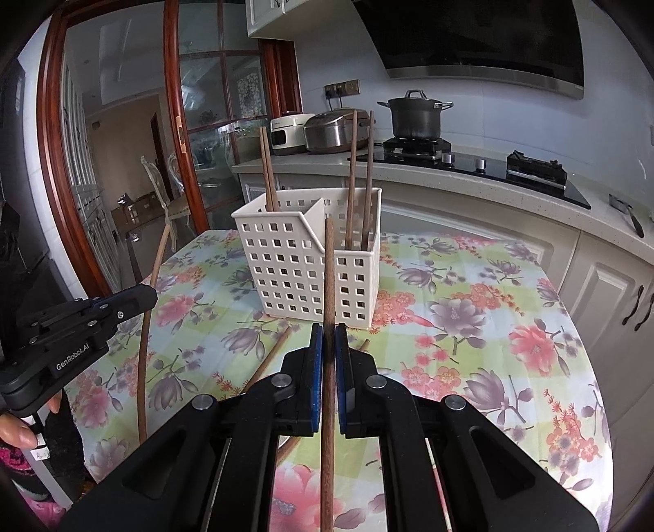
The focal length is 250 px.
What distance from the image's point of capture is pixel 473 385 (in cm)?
20.7

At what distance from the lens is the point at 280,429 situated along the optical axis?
0.210 ft

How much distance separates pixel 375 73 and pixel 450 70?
0.453 m

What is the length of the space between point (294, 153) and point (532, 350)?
4.351 feet

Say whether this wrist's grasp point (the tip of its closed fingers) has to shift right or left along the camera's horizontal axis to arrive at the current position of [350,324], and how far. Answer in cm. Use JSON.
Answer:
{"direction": "right", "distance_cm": 2.5}

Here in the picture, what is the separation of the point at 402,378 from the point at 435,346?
0.059 metres

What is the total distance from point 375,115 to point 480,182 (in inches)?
36.01

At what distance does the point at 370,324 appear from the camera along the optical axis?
293mm

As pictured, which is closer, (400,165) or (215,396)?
(215,396)

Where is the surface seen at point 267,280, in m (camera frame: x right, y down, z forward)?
(-0.071, 0.011, 0.291)

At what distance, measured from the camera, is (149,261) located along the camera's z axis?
2364mm

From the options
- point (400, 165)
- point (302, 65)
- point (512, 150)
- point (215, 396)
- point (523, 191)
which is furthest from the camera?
point (302, 65)

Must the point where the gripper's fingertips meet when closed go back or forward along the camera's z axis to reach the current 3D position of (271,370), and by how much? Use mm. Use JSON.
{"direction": "forward", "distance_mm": 127}

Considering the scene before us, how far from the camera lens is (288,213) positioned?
0.230 metres

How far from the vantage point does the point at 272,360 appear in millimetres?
269

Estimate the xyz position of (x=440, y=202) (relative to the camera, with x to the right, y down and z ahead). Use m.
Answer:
(0.303, -0.186, 0.623)

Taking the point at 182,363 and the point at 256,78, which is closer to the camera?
the point at 182,363

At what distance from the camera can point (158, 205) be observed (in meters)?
4.561

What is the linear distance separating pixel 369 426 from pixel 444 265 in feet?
1.241

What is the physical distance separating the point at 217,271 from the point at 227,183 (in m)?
1.220

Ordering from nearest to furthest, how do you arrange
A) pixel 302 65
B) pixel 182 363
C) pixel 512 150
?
pixel 182 363
pixel 512 150
pixel 302 65

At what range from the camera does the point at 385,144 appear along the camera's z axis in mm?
855

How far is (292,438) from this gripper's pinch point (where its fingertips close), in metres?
0.126

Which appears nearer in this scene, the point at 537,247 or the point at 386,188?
the point at 537,247

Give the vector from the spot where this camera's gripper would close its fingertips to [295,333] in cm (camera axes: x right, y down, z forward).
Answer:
(-4.1, 4.0, 17.3)

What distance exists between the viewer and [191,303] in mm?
373

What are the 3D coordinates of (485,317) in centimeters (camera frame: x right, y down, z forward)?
(20.6, 6.2, 28.2)
